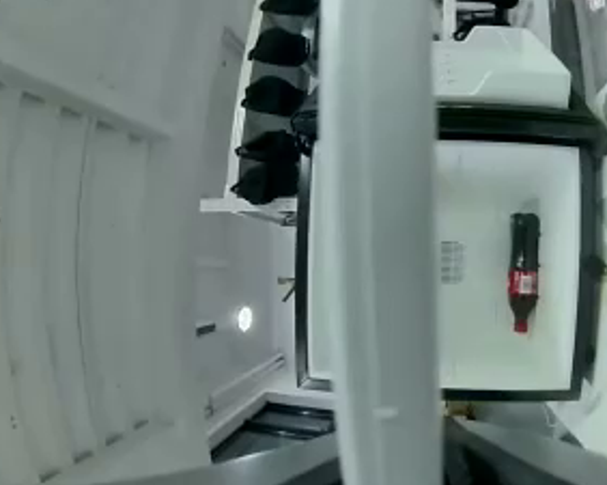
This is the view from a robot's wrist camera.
[INFO] estimated depth of the surface at x=188, y=31: 2.40 m.
[INFO] 3D distance between the surface at x=199, y=82 and the surface at x=188, y=31: 0.42 m.
[INFO] the surface at x=214, y=322 distance from viewpoint: 5.08 m.
[INFO] closer to camera (the surface at x=130, y=264 vs the surface at x=470, y=309): The surface at x=470, y=309.
